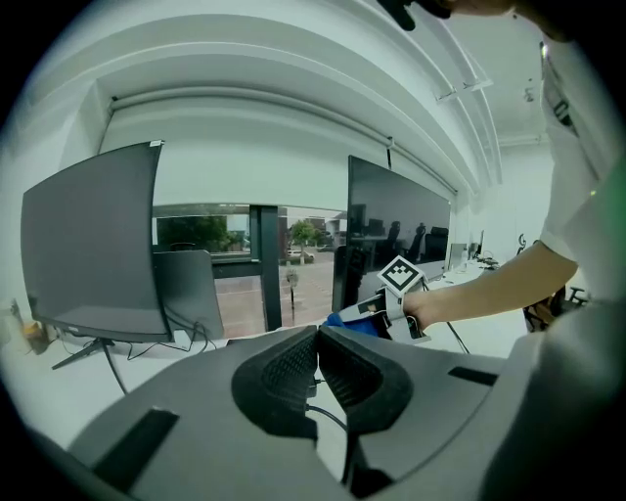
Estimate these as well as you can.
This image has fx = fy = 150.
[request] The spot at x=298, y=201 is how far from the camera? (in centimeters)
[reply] 68.2
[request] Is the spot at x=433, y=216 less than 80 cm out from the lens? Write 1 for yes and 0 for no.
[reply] 1
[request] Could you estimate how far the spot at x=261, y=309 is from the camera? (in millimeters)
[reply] 721
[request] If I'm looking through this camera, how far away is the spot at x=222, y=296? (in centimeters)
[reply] 64.7
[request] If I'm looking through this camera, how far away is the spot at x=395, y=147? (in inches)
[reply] 36.5
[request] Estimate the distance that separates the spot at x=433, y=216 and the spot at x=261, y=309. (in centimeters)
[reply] 89.8
